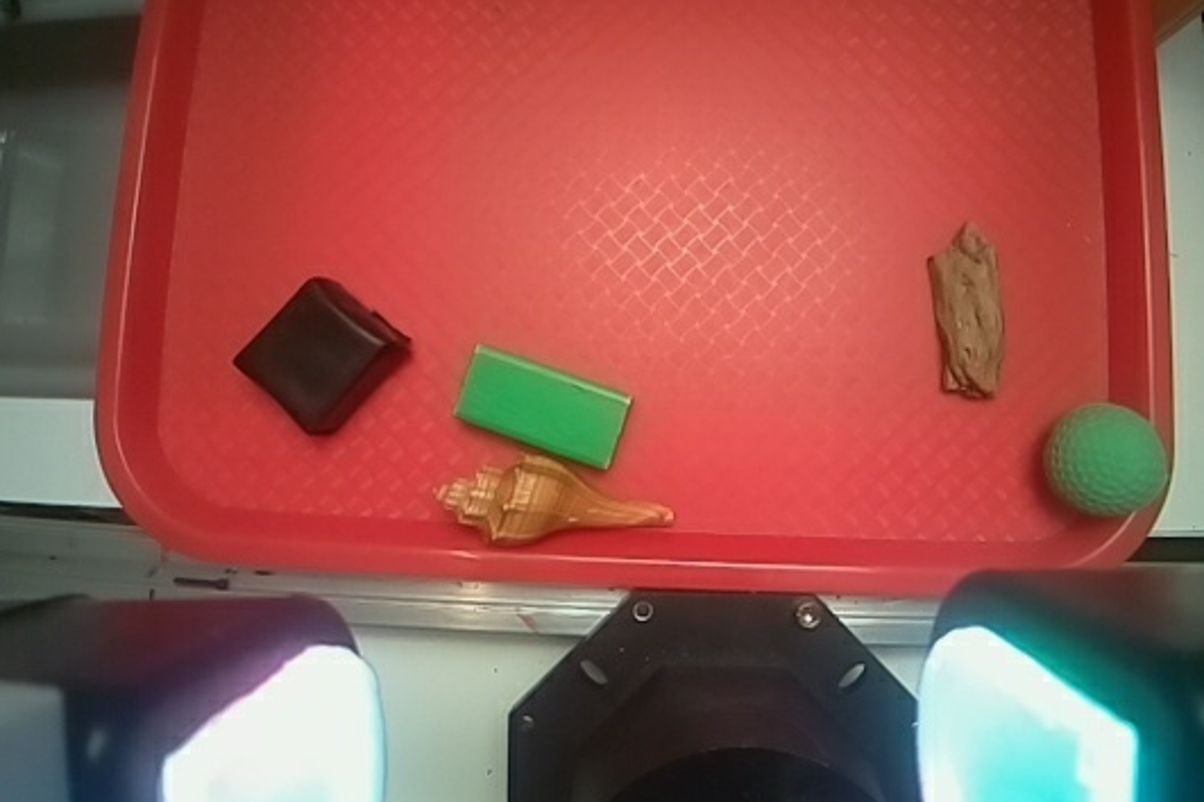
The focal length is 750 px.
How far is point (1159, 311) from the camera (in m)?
0.282
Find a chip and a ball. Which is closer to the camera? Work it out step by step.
Chip: at (969, 313), depth ≈ 29.2 cm
Ball: at (1105, 458), depth ≈ 26.4 cm
Compare the depths: 26.4 < 29.2
Closer to the camera: ball
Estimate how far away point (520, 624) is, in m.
0.286
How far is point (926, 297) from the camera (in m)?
0.298
